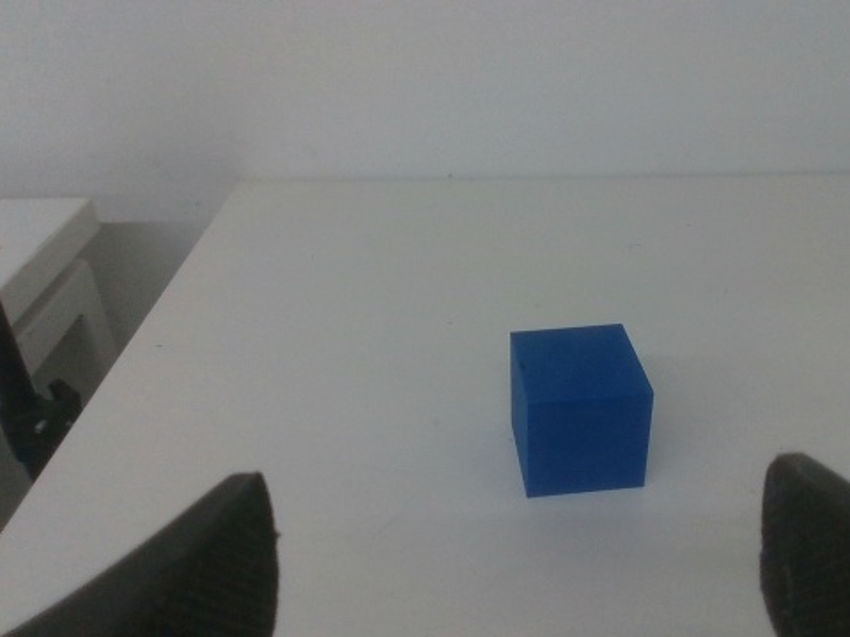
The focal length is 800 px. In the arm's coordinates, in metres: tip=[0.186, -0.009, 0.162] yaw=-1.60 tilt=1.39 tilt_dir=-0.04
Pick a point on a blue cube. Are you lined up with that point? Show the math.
Blue cube: at (579, 383)
Going straight down, the gripper lands: below the picture
Error right in the picture ≈ 0.030 m
Error up in the picture ≈ 0.171 m
Picture right, in the arm's axes = (cos(yaw), sin(yaw)) = (cos(-1.60), sin(-1.60)) = (-0.029, -1.000)
Picture up, in the arm's axes = (-sin(yaw), cos(yaw)) = (1.000, -0.029)
Move = error right · picture right + error up · picture up = 0.030 · (-0.029, -1.000) + 0.171 · (1.000, -0.029) = (0.170, -0.035) m
Goal = tip + move = (0.186, -0.009) + (0.170, -0.035) = (0.356, -0.044) m
Length of the move = √(0.170² + (-0.035)²) = 0.174 m
Lined up (within 0.02 m)? 0.174 ≥ 0.02, so no
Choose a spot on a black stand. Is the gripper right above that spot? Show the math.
Black stand: at (36, 418)
Going straight down, the gripper lands: below the picture
Error right in the picture ≈ -0.268 m
Error up in the picture ≈ 0.285 m
Picture right, in the arm's axes = (cos(yaw), sin(yaw)) = (cos(-1.60), sin(-1.60)) = (-0.029, -1.000)
Picture up, in the arm's axes = (-sin(yaw), cos(yaw)) = (1.000, -0.029)
Move = error right · picture right + error up · picture up = -0.268 · (-0.029, -1.000) + 0.285 · (1.000, -0.029) = (0.293, 0.260) m
Goal = tip + move = (0.186, -0.009) + (0.293, 0.260) = (0.479, 0.251) m
Length of the move = √(0.293² + 0.260²) = 0.392 m
Lined up (within 0.02 m)? 0.392 ≥ 0.02, so no
